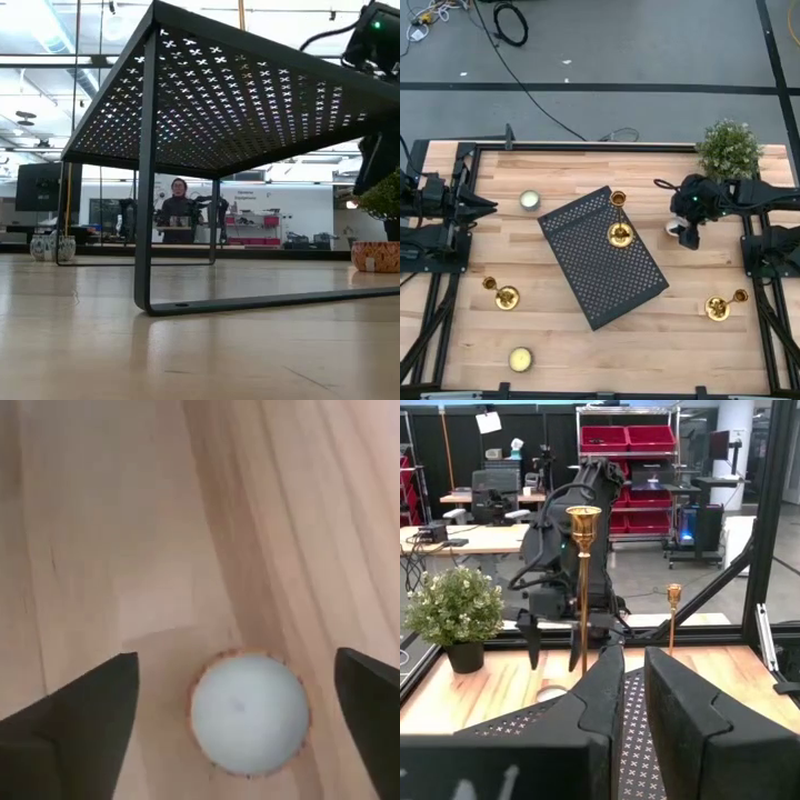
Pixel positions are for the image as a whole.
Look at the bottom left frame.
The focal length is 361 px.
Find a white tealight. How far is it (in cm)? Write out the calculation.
Location: (249, 713)
Edge pixels: (204, 669), (292, 757)
Apparent size = sqrt((292 - 204)^2 + (757 - 669)^2) = 124 px
Real size ≈ 5.8 cm
Depth = focal length * real size / apparent size = 361 * 5.8 / 124 = 16.9 cm
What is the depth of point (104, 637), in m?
0.209
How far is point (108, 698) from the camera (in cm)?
7.5
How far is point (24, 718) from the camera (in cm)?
6.3
